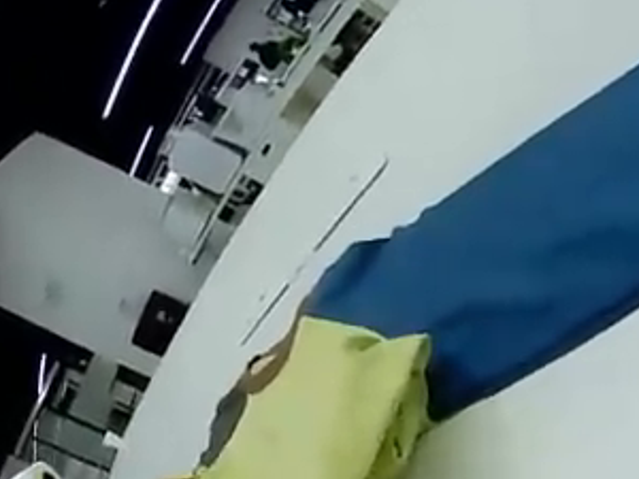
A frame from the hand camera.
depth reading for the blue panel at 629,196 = 0.14 m
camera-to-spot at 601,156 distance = 0.17 m
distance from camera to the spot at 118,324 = 2.84 m
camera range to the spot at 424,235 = 0.27 m
